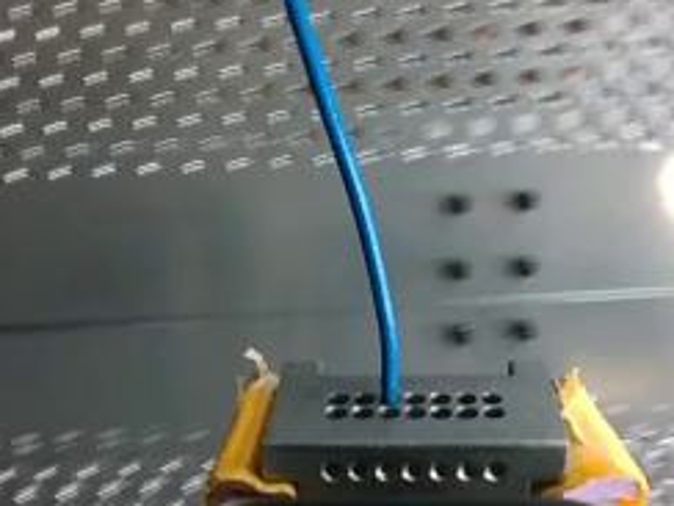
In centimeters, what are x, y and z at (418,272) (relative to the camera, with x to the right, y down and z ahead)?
(3.8, 0.9, 38.2)

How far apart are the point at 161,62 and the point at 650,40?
0.22m

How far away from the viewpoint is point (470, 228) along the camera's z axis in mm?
378

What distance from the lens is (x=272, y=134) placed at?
38.0 centimetres

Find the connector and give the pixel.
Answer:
[415,421]

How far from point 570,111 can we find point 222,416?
8.41 inches

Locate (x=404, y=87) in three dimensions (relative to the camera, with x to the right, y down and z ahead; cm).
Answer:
(3.0, -7.4, 37.4)

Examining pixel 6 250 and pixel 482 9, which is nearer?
pixel 482 9

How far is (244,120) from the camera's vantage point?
0.38 m

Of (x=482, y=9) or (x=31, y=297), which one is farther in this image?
(x=31, y=297)

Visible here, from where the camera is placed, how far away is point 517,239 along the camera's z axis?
1.235 feet

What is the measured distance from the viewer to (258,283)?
38.8 centimetres

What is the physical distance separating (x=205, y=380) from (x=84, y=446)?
6.7 cm

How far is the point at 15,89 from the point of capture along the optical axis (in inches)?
15.24

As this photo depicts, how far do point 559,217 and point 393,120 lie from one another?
87mm

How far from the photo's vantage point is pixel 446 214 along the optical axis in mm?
378

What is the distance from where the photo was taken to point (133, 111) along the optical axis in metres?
0.38
